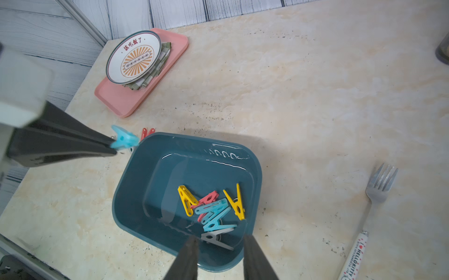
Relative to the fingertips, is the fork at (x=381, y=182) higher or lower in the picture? Higher.
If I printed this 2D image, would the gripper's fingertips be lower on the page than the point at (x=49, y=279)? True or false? False.
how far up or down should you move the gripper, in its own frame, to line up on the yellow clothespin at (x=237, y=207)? 11.1 cm down.
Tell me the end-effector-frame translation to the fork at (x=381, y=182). 22.4 cm to the right / 5.3 cm down / 11.7 cm forward.
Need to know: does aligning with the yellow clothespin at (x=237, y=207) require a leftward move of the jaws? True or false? False.
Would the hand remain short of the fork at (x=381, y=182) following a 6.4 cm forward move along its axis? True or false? True.
